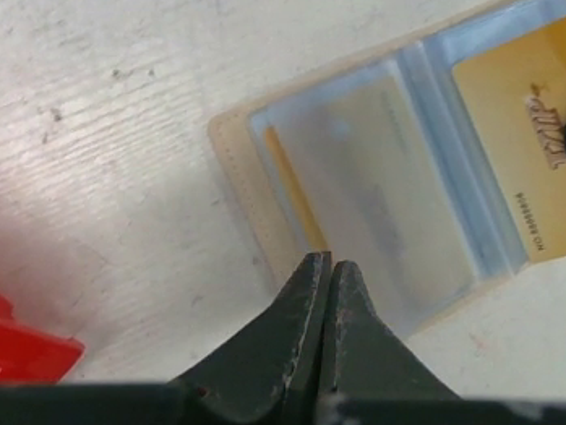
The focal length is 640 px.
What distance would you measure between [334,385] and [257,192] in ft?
0.516

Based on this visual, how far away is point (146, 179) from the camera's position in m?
0.225

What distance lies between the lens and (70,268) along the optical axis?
222mm

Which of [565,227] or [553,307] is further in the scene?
[553,307]

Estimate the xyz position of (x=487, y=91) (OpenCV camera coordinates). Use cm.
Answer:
(7.7, -4.6, 23.4)

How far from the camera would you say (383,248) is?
23.9cm

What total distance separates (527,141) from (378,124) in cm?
5.7

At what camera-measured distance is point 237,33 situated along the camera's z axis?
0.227 meters

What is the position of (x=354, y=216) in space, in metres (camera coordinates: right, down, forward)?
(0.027, 0.002, 0.237)

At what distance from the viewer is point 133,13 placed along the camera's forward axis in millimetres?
221

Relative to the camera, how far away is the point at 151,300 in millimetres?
227

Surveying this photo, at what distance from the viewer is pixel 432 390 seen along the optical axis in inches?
2.95

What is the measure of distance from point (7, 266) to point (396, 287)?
13.5 centimetres

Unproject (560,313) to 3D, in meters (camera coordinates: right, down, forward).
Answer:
(0.115, 0.042, 0.255)

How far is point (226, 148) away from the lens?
228 millimetres

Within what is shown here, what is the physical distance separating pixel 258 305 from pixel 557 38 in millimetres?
142

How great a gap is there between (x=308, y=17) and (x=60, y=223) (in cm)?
11.2

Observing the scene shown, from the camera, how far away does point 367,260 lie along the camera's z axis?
0.783 ft

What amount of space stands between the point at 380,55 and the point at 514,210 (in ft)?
0.261

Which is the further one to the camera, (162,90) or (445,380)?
(445,380)
